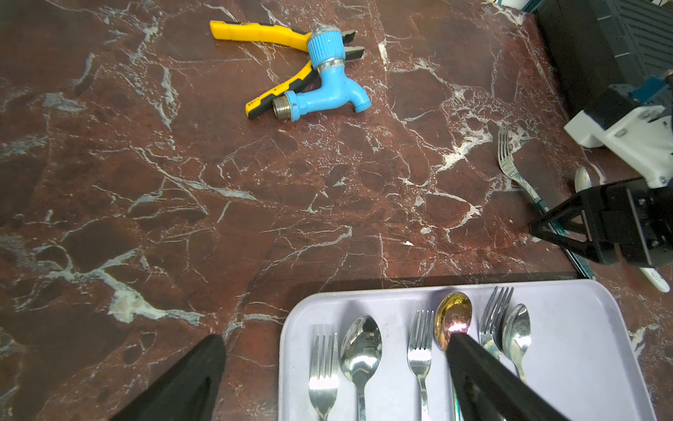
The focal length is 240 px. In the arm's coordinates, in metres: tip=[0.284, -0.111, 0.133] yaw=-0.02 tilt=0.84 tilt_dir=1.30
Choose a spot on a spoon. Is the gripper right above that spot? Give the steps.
Spoon: at (363, 345)
Going straight down, the gripper lands at: (299, 319)
Offset right in the image ≈ 0.049 m
Offset up in the image ≈ -0.019 m
Image right, in the arm's axes = (cos(yaw), sin(yaw)) = (cos(-0.02), sin(-0.02)) = (1.000, -0.020)
Image up, in the arm's axes = (-sin(yaw), cos(yaw)) = (0.020, 1.000)
Move = offset right × image right + offset up × image up = 0.049 × (1.000, -0.020) + (-0.019) × (0.020, 1.000) = (0.049, -0.020) m
Target = tip + move = (0.284, -0.111) + (0.049, -0.020) = (0.333, -0.131) m
Distance to move = √(0.049² + (-0.020)²) = 0.053 m
Lined up (within 0.02 m)? 0.053 ≥ 0.02, so no
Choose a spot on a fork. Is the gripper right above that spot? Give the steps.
Fork: at (323, 380)
Going straight down, the gripper lands at: (299, 319)
Offset right in the image ≈ 0.021 m
Offset up in the image ≈ -0.045 m
Image right, in the arm's axes = (cos(yaw), sin(yaw)) = (cos(-0.02), sin(-0.02)) = (1.000, -0.020)
Image up, in the arm's axes = (-sin(yaw), cos(yaw)) = (0.020, 1.000)
Move = offset right × image right + offset up × image up = 0.021 × (1.000, -0.020) + (-0.045) × (0.020, 1.000) = (0.020, -0.045) m
Target = tip + move = (0.284, -0.111) + (0.020, -0.045) = (0.304, -0.156) m
Distance to move = √(0.020² + (-0.045)²) = 0.049 m
Lined up (within 0.02 m)? 0.049 ≥ 0.02, so no
